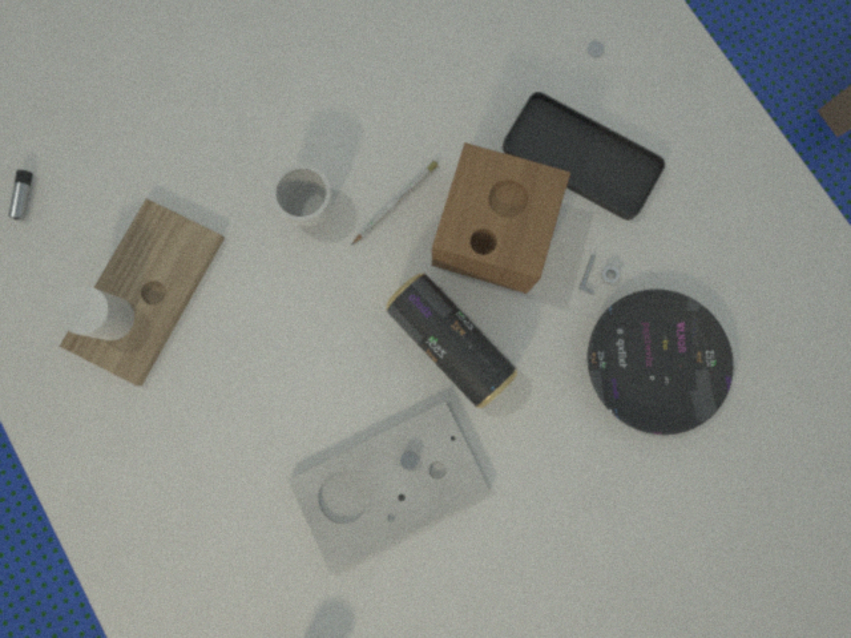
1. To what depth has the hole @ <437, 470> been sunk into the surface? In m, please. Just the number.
0.006
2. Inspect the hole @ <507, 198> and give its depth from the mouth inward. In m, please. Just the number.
0.008
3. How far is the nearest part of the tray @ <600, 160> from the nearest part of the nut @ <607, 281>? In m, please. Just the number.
0.054
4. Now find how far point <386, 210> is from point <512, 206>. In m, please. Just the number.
0.135
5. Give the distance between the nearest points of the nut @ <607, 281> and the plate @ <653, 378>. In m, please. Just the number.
0.018
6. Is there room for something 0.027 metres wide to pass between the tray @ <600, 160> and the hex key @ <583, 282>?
yes
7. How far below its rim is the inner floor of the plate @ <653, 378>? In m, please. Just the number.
0.012
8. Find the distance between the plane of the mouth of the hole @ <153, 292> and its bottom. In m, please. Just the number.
0.009
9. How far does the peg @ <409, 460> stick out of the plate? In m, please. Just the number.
0.009
